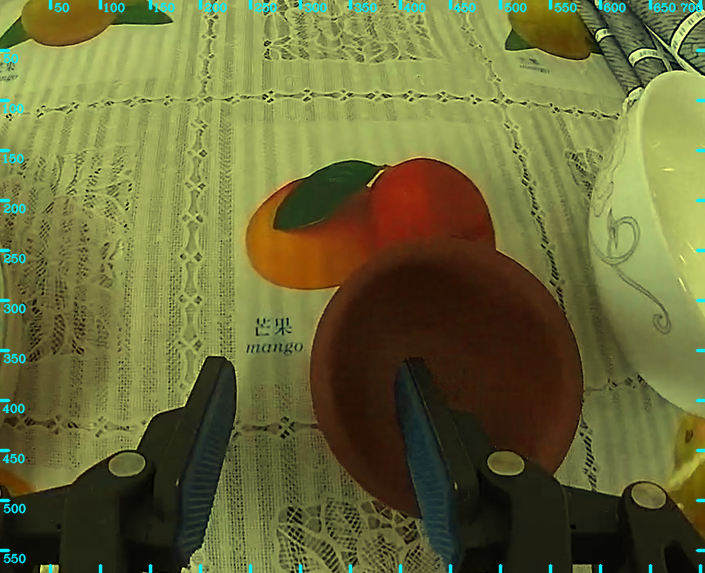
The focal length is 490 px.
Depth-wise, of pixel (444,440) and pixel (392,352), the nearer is pixel (444,440).
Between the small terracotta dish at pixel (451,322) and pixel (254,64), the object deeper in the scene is pixel (254,64).
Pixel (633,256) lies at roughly 116 mm from the camera.
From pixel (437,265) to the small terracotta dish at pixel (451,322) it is 16 mm.
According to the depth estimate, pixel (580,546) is 70 mm from the camera.
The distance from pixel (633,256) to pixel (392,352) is 70 mm.
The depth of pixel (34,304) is 135 mm.
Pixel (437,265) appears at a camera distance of 130 mm.
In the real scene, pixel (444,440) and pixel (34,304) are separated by 129 mm, point to point.
